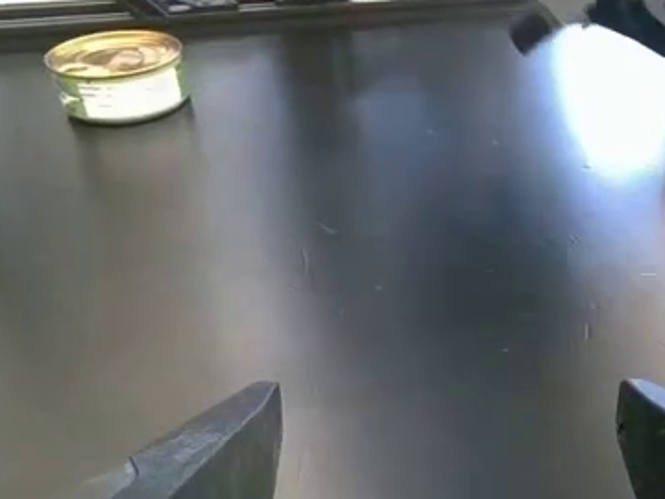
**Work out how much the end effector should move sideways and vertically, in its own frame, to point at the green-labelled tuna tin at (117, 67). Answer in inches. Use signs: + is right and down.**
(-7.7, -2.5)

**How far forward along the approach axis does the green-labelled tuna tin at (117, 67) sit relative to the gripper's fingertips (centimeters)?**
32.4

